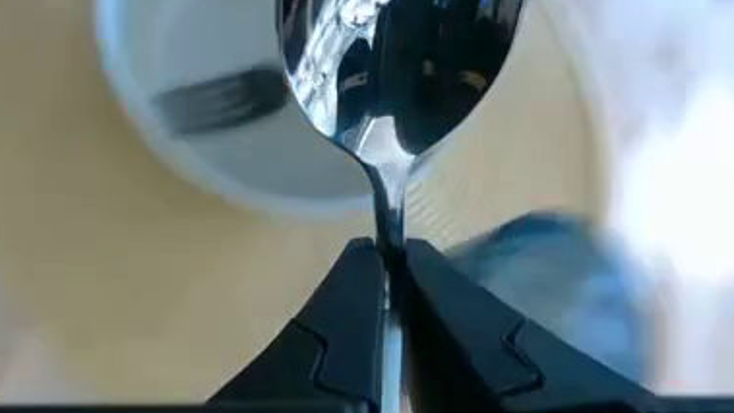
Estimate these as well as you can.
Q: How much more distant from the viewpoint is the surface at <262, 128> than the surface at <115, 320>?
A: Approximately 4.1 centimeters.
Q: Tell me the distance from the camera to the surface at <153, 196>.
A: Approximately 28.9 centimeters.
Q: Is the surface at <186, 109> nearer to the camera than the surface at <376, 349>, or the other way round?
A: The surface at <376, 349>.
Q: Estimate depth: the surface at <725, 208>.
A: Approximately 46.7 centimeters.
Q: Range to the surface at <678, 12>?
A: Approximately 48.7 centimeters.
